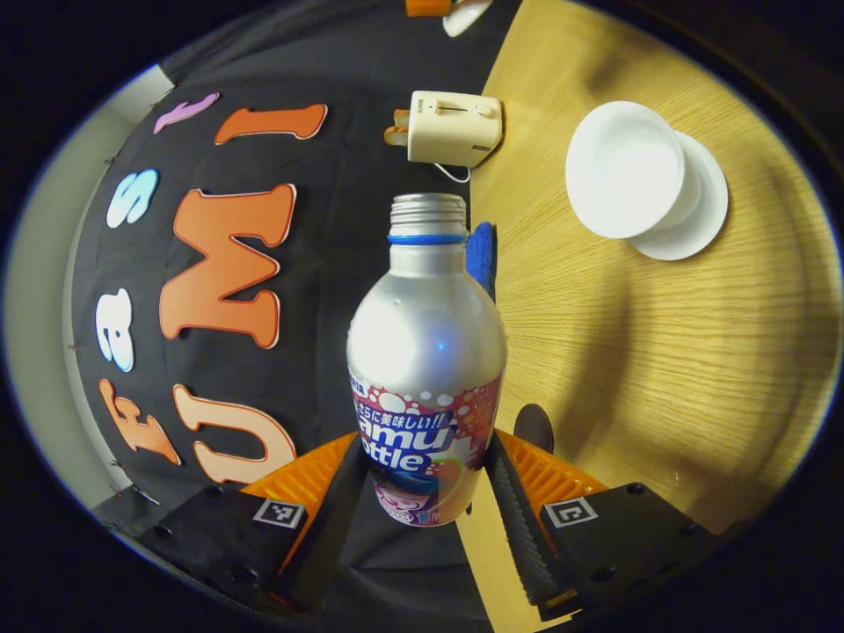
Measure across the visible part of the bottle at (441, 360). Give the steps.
Physical span ≈ 5.5 cm
Opposite edges: (347, 360), (505, 360)
Span in the image = 505 - 347 = 158 px
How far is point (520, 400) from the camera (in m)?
0.27
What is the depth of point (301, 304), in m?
0.48
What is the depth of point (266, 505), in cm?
6.2
